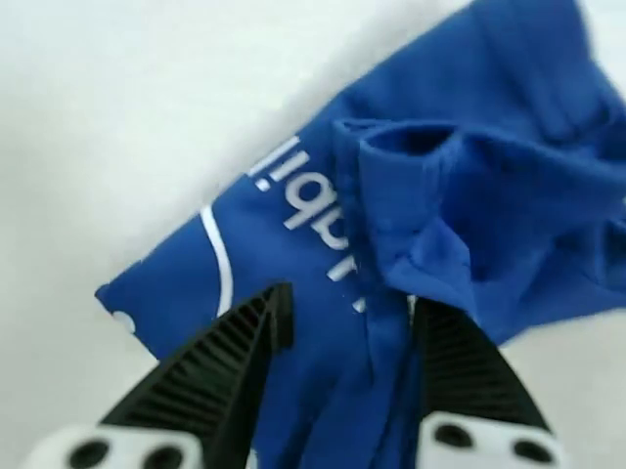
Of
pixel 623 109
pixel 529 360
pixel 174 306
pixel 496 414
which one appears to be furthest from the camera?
pixel 529 360

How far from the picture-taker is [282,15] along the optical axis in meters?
0.14

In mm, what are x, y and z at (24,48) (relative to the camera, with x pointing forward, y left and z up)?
(150, 98, 63)

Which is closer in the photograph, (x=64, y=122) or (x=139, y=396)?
(x=139, y=396)

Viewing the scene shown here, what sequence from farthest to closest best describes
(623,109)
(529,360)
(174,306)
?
1. (529,360)
2. (174,306)
3. (623,109)

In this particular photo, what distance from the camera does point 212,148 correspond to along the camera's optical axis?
158mm

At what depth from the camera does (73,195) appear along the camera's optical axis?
0.541 feet

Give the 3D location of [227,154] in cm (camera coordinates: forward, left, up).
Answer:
(15.8, 3.1, 2.8)

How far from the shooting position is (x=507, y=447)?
73 mm

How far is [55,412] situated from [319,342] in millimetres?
136

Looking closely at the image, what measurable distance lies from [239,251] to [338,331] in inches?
1.59

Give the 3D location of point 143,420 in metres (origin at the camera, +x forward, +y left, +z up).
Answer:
(0.081, 0.031, -0.034)

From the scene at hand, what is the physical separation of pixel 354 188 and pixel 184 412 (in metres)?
0.07

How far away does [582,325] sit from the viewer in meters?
0.17

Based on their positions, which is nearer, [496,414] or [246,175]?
[496,414]

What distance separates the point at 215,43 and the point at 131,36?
0.093 ft

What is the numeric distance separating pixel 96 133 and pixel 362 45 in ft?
0.32

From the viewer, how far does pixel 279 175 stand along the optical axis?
0.427ft

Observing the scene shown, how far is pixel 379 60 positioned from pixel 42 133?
121 millimetres

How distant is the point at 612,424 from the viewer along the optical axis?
187 millimetres

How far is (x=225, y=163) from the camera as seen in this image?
0.523ft

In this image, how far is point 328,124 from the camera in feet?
0.40

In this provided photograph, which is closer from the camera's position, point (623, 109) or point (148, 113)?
point (623, 109)
